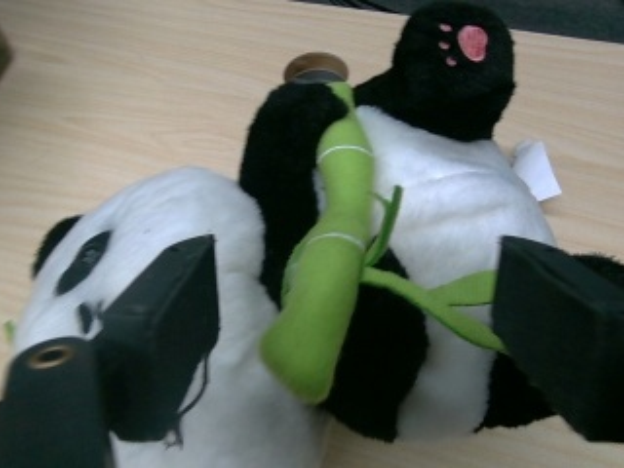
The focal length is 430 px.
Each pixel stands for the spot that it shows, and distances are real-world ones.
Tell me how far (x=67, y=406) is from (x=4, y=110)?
36.0 centimetres

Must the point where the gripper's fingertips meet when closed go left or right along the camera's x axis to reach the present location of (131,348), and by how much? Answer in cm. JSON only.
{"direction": "left", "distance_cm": 3.7}

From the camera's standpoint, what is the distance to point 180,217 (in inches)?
5.04

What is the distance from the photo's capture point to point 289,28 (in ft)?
1.150

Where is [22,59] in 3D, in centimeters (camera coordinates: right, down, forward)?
(-24.0, -14.5, 35.2)

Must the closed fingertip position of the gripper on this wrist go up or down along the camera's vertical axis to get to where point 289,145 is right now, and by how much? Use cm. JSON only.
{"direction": "up", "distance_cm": 3.7}

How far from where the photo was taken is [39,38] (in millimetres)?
364

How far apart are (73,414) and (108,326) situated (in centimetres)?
1.5

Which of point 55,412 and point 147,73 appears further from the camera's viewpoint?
point 147,73

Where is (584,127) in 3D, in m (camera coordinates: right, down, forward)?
(0.184, -0.072, 0.282)

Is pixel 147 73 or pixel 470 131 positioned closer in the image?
pixel 470 131

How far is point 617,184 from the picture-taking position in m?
0.259

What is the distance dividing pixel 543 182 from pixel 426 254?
164mm

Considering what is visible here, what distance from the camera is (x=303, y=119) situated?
14.3cm

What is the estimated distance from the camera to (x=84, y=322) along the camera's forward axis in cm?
10.8

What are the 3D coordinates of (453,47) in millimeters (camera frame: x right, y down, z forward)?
(47, -62, 140)

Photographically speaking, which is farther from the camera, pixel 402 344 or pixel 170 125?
pixel 170 125

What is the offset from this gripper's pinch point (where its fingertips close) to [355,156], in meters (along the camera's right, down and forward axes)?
(0.003, -0.031, 0.024)

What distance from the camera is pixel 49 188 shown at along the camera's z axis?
28.6 centimetres

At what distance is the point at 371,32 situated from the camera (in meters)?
0.343

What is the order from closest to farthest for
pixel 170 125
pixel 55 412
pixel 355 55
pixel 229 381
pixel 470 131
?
pixel 55 412 < pixel 229 381 < pixel 470 131 < pixel 170 125 < pixel 355 55

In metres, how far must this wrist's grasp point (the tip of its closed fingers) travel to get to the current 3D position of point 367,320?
0.028

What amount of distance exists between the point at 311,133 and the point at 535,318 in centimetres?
9.3

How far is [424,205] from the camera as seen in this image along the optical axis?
133mm

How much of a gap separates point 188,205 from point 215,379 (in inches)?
2.08

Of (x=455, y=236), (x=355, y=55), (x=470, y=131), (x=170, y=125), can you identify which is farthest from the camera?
(x=355, y=55)

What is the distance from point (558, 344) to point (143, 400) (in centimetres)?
6.7
